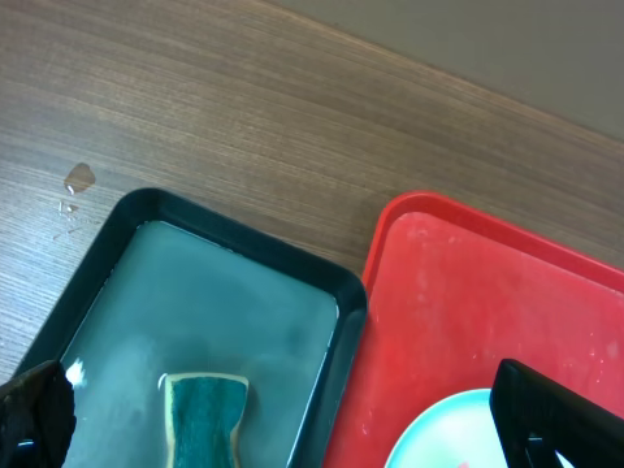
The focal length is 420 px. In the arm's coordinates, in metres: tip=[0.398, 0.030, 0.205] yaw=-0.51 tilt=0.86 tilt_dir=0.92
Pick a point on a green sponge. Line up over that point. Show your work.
Green sponge: pixel (206, 395)
Going straight down, the gripper lands at: (229, 400)
Error right in the picture: about -0.015 m
Error up in the picture: about 0.002 m
Picture right, in the arm's axes = (cos(yaw), sin(yaw)) = (cos(-0.51), sin(-0.51)) = (0.873, -0.488)
Picture up, in the arm's axes = (-sin(yaw), cos(yaw)) = (0.488, 0.873)
Move = error right * picture right + error up * picture up = -0.015 * (0.873, -0.488) + 0.002 * (0.488, 0.873) = (-0.012, 0.009) m
Target = tip + move = (0.398, 0.030) + (-0.012, 0.009) = (0.386, 0.039) m
Length of the move = sqrt((-0.012)^2 + 0.009^2) = 0.015 m
Lined up to begin with (within 0.02 m)? 0.015 < 0.02, so yes
